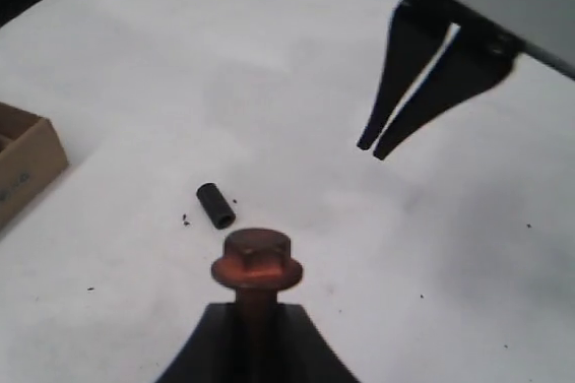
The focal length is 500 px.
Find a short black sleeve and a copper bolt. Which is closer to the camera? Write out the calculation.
Short black sleeve: pixel (214, 206), depth ~ 35.8 cm
Copper bolt: pixel (256, 263), depth ~ 10.1 cm
Compare the depths: 10.1 < 35.8
Closer to the camera: copper bolt
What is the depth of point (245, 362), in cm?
10.5
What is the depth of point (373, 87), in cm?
46.5
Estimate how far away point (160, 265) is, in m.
0.35
